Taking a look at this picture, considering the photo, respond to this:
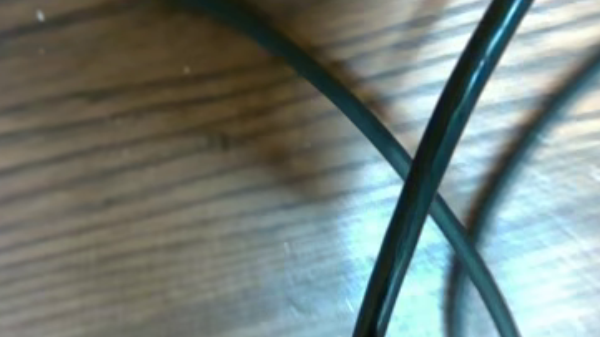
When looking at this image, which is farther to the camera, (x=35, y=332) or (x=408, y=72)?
(x=35, y=332)

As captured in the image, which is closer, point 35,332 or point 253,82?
point 253,82

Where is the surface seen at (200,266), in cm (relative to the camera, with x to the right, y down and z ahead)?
(-2.2, 2.2, 12.4)

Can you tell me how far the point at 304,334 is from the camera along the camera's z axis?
131 millimetres

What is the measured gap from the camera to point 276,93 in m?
0.108

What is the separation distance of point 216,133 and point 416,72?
0.136ft

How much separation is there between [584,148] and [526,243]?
0.025 meters

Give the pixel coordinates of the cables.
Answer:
(416, 196)

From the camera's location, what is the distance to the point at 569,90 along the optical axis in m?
0.105

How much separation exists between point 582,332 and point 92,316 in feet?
0.399

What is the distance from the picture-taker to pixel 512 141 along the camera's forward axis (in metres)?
0.110

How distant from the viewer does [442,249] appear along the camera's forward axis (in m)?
0.121

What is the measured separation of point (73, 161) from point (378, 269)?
0.066 metres

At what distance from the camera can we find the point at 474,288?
4.95 inches

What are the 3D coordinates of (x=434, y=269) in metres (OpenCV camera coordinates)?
(0.032, 0.024, 0.124)

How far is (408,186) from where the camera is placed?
8.8 centimetres

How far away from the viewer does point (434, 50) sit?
0.339ft
